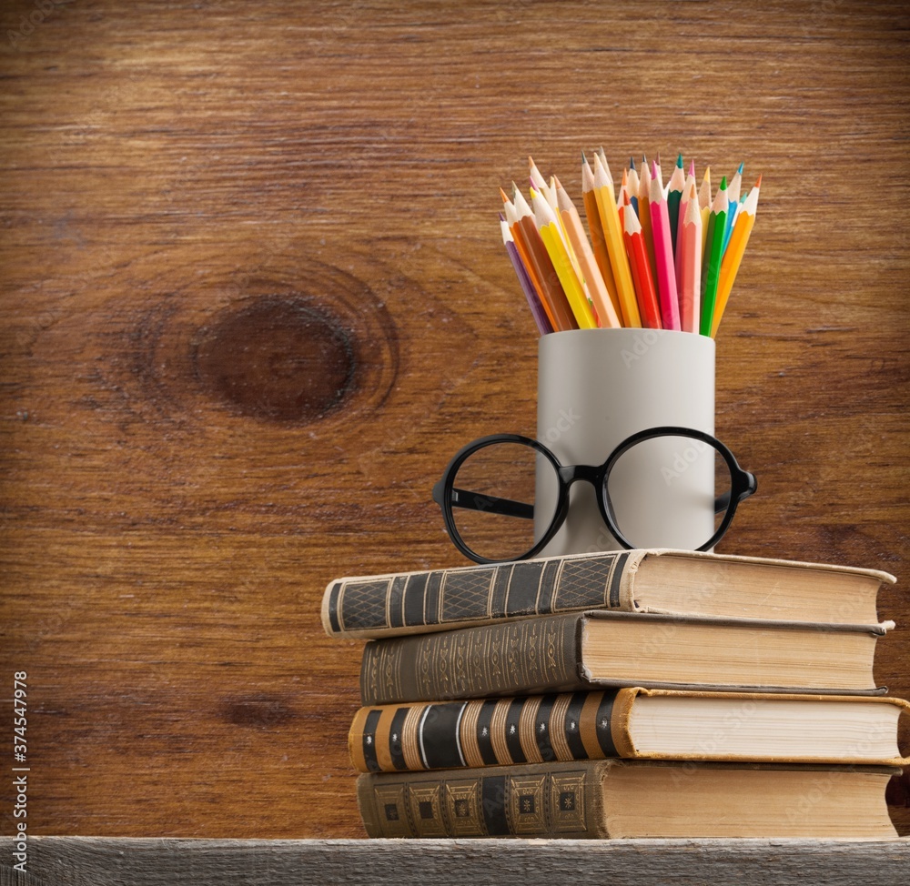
What depth would a depth sensor at the camera report for the eyeglasses?
29.9 inches
teleop here, will the pink pencil @ (664, 255) fit between the pads at 0.7 inches open? (yes/no)
yes
Edge to edge, how wide is the yellow pencil @ (614, 245)?
0.3 inches
Looking at the white pencil holder, how wide is it?
3.0 inches
what depth is the white pencil holder at
30.3 inches
How long is the eyeglasses in reality?
5.5 inches
